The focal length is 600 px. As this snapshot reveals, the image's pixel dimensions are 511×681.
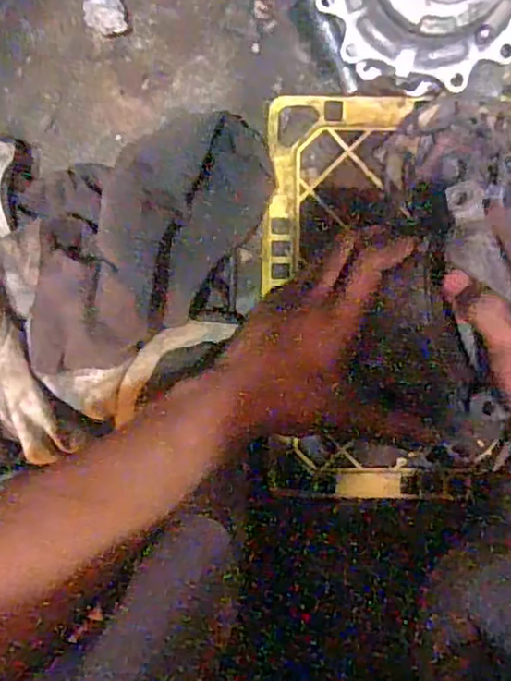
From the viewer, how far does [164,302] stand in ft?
1.525

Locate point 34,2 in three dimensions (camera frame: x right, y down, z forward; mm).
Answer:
(-176, -270, 477)

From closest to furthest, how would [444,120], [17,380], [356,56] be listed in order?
1. [356,56]
2. [17,380]
3. [444,120]

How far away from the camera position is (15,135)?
481 millimetres

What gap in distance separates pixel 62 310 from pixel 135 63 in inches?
8.32

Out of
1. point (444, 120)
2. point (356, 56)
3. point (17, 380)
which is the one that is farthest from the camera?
point (444, 120)

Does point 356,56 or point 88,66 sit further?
point 88,66

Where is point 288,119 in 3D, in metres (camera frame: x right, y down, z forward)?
(0.026, -0.174, 0.474)

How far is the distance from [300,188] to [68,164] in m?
0.187

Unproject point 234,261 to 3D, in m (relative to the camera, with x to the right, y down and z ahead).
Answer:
(-0.017, -0.063, 0.484)

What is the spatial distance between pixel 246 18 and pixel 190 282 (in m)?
0.211

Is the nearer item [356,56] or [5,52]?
[356,56]

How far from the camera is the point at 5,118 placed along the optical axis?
0.481 m

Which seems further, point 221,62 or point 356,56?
point 221,62

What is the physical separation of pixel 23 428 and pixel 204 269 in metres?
0.178

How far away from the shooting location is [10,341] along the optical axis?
1.339ft

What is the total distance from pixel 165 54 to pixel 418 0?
222 mm

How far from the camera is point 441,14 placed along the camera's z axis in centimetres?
32.9

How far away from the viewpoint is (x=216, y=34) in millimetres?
473

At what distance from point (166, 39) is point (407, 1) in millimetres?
217

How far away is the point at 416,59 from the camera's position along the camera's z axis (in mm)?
362

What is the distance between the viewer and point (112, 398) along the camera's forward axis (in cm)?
48.2

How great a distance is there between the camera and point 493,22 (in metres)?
0.354
